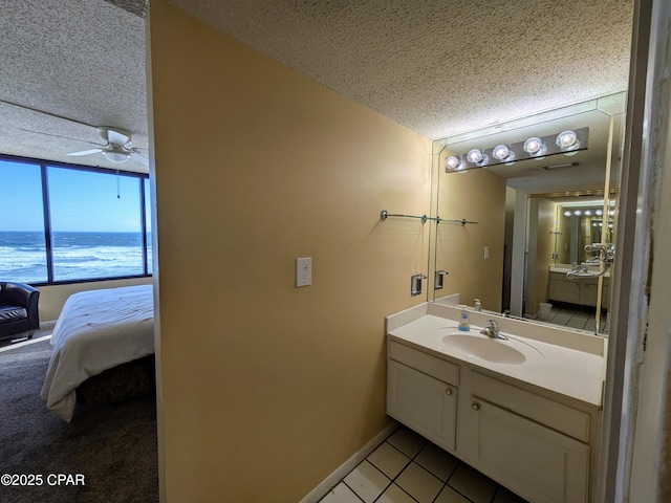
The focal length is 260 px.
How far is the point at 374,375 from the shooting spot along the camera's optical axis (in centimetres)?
166

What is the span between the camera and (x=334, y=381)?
1429 millimetres

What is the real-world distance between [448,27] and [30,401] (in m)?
3.61

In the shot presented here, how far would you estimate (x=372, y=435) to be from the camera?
1673mm

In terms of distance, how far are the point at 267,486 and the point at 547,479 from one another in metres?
1.24

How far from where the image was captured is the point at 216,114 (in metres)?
0.95

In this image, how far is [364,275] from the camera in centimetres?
154

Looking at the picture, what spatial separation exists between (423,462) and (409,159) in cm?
196

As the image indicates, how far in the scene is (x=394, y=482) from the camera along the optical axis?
4.82 ft

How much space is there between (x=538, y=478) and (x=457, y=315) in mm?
929

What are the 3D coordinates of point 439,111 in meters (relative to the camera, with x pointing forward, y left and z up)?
(1.52, -0.62, 0.83)

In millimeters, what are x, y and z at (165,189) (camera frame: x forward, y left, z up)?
(847, 561, 205)

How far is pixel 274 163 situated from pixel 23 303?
164 inches

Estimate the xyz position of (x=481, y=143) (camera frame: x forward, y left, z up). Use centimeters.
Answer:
(182, -103, 77)

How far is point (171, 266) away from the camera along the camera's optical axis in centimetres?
88

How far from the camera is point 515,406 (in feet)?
3.93

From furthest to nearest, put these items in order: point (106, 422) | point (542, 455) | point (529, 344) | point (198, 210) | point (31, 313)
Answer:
point (31, 313) → point (106, 422) → point (529, 344) → point (542, 455) → point (198, 210)

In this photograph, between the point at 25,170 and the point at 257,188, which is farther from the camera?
the point at 25,170

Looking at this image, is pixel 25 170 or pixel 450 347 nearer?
pixel 450 347

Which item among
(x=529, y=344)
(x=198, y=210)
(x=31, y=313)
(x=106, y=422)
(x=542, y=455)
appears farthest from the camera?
(x=31, y=313)

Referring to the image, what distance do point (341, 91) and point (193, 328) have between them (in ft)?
4.24

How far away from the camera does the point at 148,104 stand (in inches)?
32.9
